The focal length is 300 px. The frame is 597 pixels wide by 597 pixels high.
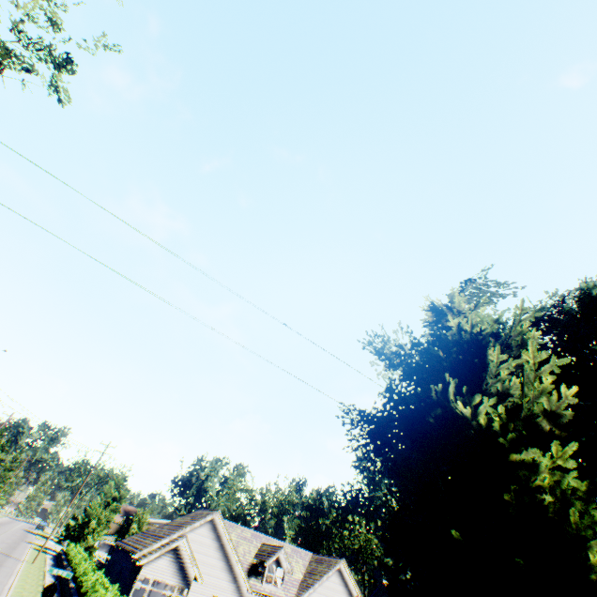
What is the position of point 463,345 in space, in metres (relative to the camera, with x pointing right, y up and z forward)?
(3.41, -1.01, 6.21)

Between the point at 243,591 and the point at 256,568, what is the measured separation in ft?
9.04

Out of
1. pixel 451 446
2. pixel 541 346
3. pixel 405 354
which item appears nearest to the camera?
pixel 451 446

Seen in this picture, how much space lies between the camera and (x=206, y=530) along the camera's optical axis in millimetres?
26428

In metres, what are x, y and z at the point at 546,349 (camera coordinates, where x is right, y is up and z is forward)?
(8.30, -1.76, 10.02)

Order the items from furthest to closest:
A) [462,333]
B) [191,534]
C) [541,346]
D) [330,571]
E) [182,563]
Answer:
[330,571] > [191,534] > [182,563] > [541,346] > [462,333]

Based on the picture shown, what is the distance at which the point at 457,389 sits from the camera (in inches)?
252

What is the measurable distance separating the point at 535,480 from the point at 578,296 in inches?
273

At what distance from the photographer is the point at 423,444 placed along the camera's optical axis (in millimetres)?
5732

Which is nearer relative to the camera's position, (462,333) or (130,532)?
(462,333)

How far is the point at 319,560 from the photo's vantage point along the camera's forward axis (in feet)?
108

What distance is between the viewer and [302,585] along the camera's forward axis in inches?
1155

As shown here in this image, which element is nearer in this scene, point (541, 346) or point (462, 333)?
point (462, 333)

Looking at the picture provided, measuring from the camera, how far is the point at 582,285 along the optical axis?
8.16 metres

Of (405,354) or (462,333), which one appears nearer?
(462,333)

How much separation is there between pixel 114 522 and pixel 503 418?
341 ft

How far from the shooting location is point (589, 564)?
354cm

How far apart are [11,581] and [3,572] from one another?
10.4 feet

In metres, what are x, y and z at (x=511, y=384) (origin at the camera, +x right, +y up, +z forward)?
(3.96, -1.62, 5.58)

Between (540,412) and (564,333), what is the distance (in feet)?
15.0

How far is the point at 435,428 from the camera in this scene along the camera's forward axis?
214 inches

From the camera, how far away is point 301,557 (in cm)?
3355

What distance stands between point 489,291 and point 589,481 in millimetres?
7614
